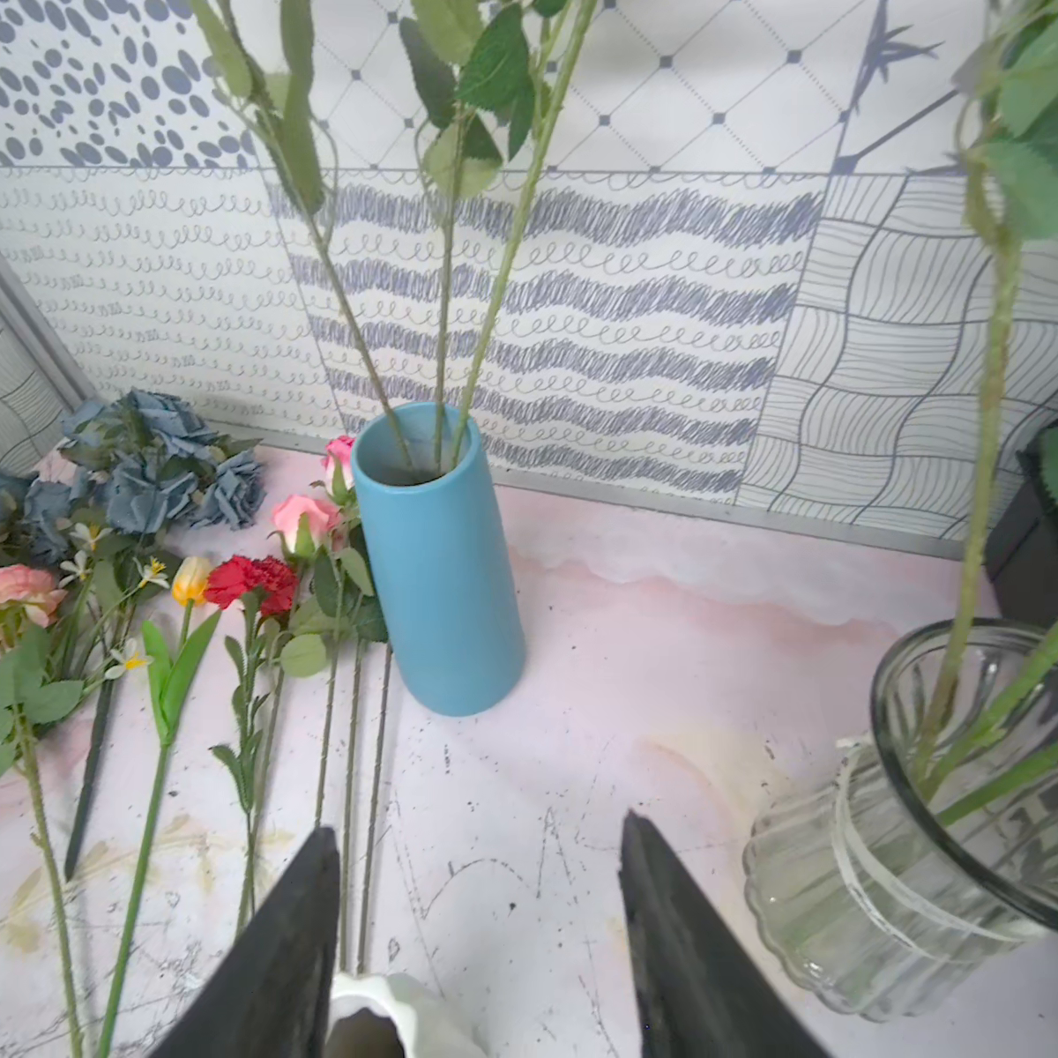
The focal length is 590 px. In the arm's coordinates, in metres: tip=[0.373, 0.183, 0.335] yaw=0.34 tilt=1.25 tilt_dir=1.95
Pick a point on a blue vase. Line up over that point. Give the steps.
Blue vase: at (430, 523)
Where the gripper would land: below the picture
Error right in the picture ≈ -0.036 m
Error up in the picture ≈ 0.181 m
Picture right, in the arm's axes = (cos(yaw), sin(yaw)) = (cos(0.34), sin(0.34)) = (0.943, 0.333)
Picture up, in the arm's axes = (-sin(yaw), cos(yaw)) = (-0.333, 0.943)
Move = error right × picture right + error up × picture up = -0.036 × (0.943, 0.333) + 0.181 × (-0.333, 0.943) = (-0.094, 0.159) m
Target = tip + move = (0.373, 0.183) + (-0.094, 0.159) = (0.279, 0.342) m
Distance to move = √((-0.094)² + 0.159²) = 0.185 m
Already lined up (within 0.02 m)? 0.185 ≥ 0.02, so no
